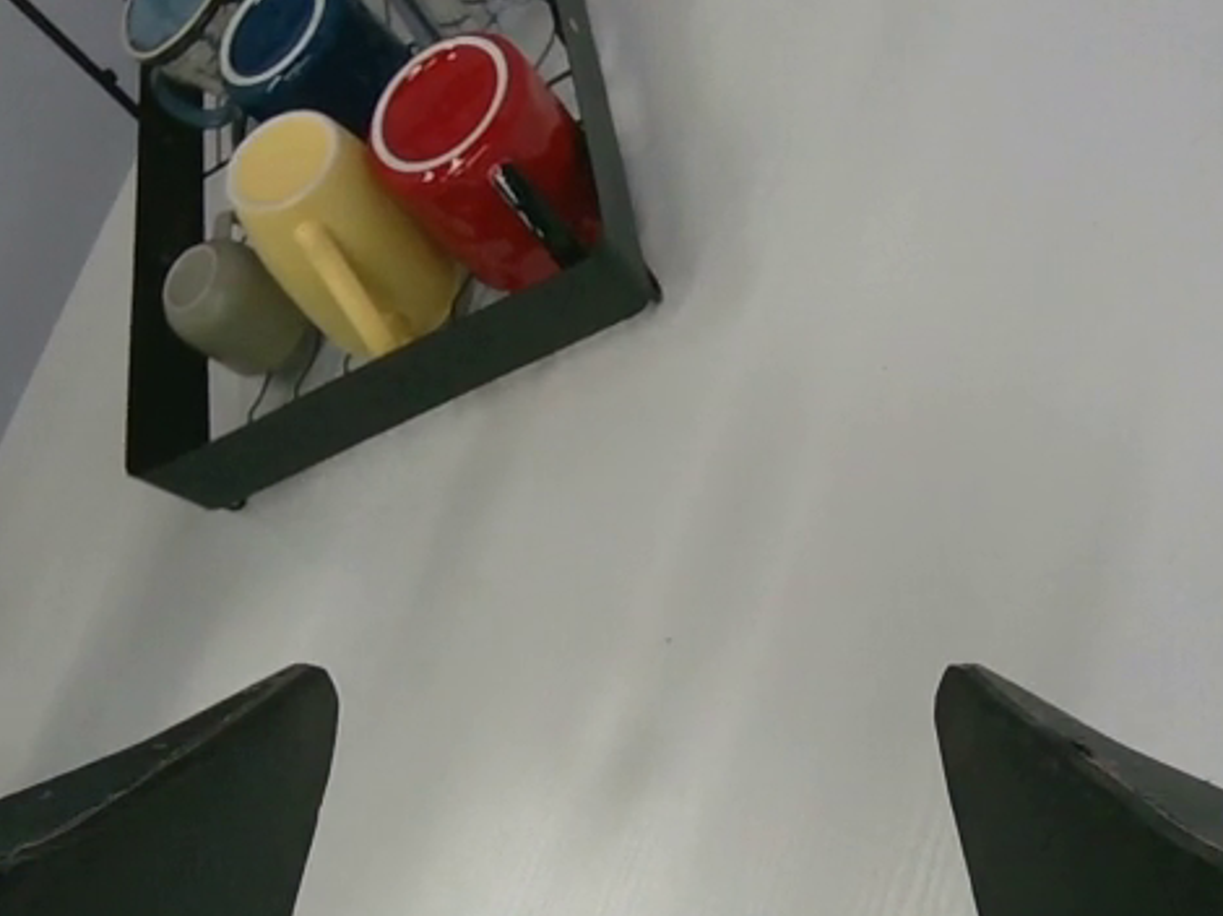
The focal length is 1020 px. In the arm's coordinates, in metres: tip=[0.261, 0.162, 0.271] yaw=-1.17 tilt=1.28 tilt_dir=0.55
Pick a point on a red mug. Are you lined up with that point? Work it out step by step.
Red mug: at (477, 144)
Going straight down, the gripper lands at: (948, 838)
Error right in the image ~ -0.145 m
Error up in the image ~ 0.274 m
Image right, in the arm's axes = (cos(yaw), sin(yaw)) = (cos(-1.17), sin(-1.17)) = (0.390, -0.921)
Image up, in the arm's axes = (-sin(yaw), cos(yaw)) = (0.921, 0.390)
Move = error right * image right + error up * image up = -0.145 * (0.390, -0.921) + 0.274 * (0.921, 0.390) = (0.196, 0.240) m
New position = tip + move = (0.261, 0.162) + (0.196, 0.240) = (0.457, 0.402) m
Distance to move = sqrt(0.196**2 + 0.240**2) = 0.310 m
Lined up (within 0.02 m)? 0.310 >= 0.02, so no
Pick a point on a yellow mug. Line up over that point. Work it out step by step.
Yellow mug: at (331, 235)
Going straight down, the gripper lands at: (948, 838)
Error right in the image ~ -0.224 m
Error up in the image ~ 0.256 m
Image right, in the arm's axes = (cos(yaw), sin(yaw)) = (cos(-1.17), sin(-1.17)) = (0.390, -0.921)
Image up, in the arm's axes = (-sin(yaw), cos(yaw)) = (0.921, 0.390)
Move = error right * image right + error up * image up = -0.224 * (0.390, -0.921) + 0.256 * (0.921, 0.390) = (0.148, 0.306) m
New position = tip + move = (0.261, 0.162) + (0.148, 0.306) = (0.409, 0.468) m
Distance to move = sqrt(0.148**2 + 0.306**2) = 0.340 m
Lined up already (within 0.02 m)? 0.340 >= 0.02, so no
